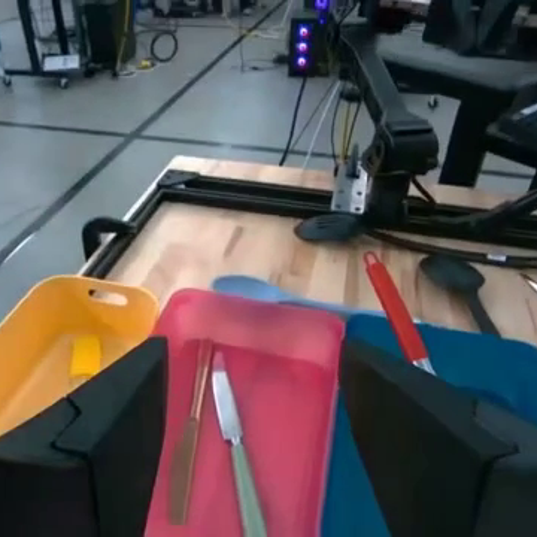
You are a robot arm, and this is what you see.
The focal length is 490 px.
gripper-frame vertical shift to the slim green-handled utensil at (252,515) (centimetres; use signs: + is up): -26.8
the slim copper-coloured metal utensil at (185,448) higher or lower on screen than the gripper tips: lower
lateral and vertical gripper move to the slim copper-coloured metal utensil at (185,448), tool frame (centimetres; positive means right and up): (-3.6, -25.3)
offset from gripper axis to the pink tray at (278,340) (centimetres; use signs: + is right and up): (6.3, -20.1)
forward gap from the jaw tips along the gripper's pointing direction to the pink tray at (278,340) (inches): 15.2
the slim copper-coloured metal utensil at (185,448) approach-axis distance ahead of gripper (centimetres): 27.2
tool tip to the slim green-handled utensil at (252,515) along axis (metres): 0.208
